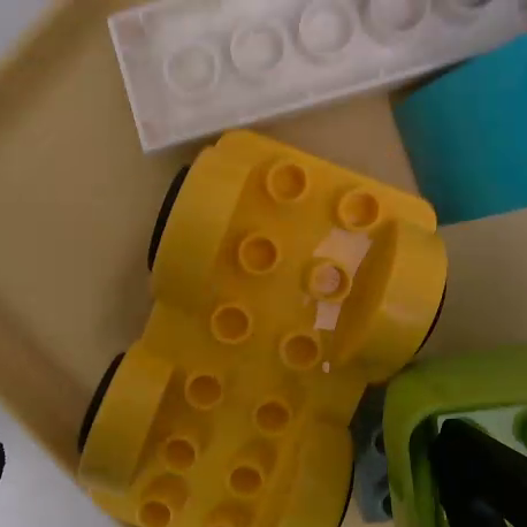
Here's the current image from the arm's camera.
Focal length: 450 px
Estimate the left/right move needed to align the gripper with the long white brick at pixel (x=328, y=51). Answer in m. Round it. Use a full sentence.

The arm's lateral step to align the jaws with the long white brick at pixel (x=328, y=51) is 0.03m to the right.

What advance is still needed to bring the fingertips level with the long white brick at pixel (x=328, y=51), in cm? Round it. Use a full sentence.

For the fingertips to be even with the long white brick at pixel (x=328, y=51), the arm must advance 5cm.

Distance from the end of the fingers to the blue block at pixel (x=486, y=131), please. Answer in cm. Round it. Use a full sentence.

The distance separating the blue block at pixel (x=486, y=131) from the fingertips is 9cm.

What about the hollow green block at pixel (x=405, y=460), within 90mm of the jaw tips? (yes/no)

Yes

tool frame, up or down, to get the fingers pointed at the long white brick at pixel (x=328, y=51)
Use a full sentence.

In gripper coordinates, the vertical direction toward the long white brick at pixel (x=328, y=51) is up.

